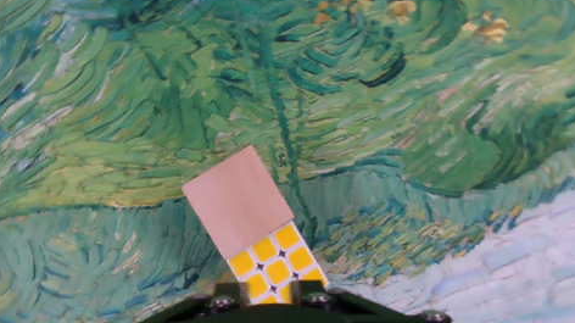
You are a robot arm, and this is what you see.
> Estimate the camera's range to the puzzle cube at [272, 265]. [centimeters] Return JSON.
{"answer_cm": 39.6}
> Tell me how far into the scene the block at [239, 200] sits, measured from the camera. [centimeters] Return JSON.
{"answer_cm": 39.1}
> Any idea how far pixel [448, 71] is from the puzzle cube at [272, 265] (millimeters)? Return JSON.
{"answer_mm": 217}
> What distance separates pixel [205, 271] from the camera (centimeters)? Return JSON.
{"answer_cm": 44.7}
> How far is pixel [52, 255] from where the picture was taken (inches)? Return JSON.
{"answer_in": 17.3}
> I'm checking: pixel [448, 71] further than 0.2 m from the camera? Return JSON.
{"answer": true}
